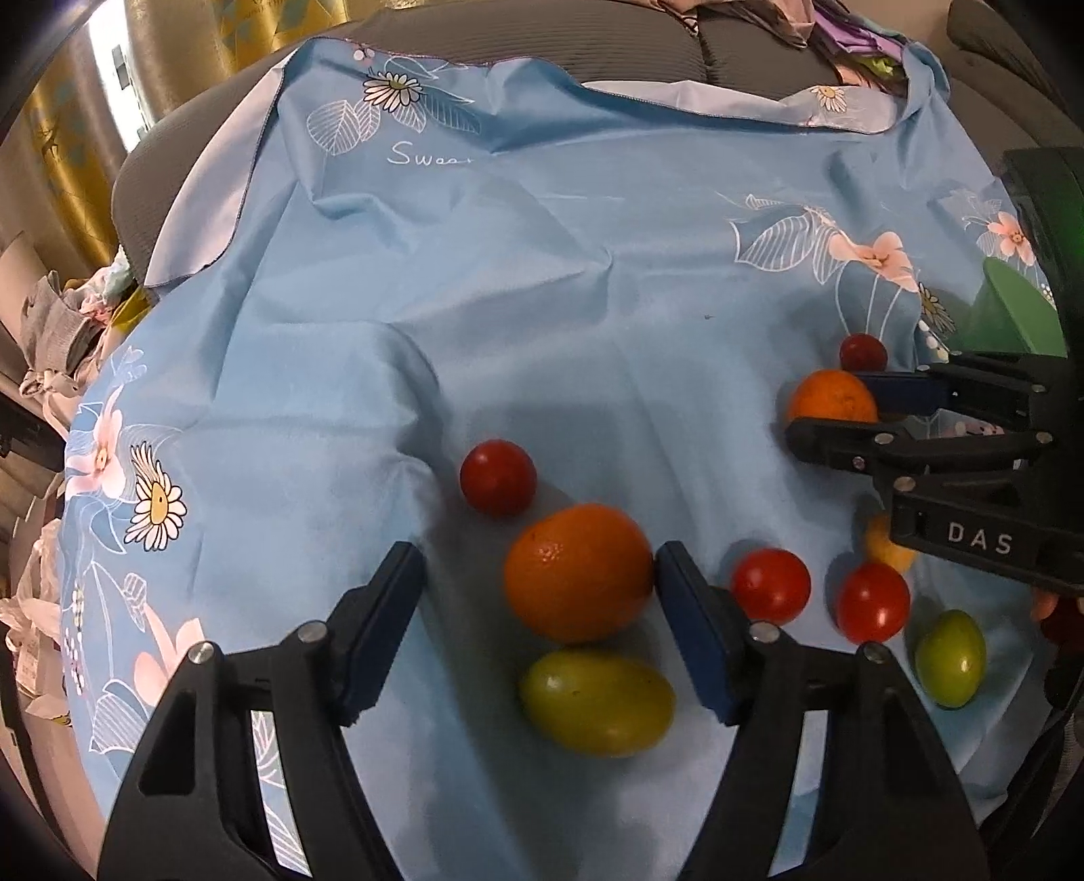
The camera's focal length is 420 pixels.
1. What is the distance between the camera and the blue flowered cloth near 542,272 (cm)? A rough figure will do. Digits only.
18
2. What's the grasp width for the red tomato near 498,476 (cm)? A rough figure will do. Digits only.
3
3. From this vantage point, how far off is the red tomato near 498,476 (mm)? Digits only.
140
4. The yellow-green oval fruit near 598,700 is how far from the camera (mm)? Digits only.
94
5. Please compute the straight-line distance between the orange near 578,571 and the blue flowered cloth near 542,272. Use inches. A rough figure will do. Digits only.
5
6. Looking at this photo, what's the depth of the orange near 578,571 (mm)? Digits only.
104
